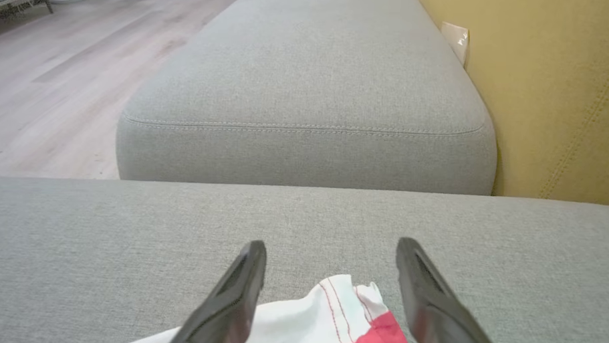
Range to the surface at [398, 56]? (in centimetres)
That's 58.2 cm.

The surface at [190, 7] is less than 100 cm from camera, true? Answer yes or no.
No.

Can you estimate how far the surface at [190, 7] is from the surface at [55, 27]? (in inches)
The distance is about 34.1 in.

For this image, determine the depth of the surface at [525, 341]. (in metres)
Close to 0.157 m.

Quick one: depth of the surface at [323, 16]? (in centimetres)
75.1 cm from the camera.

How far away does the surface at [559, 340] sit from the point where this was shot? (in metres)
It's about 0.156 m away.

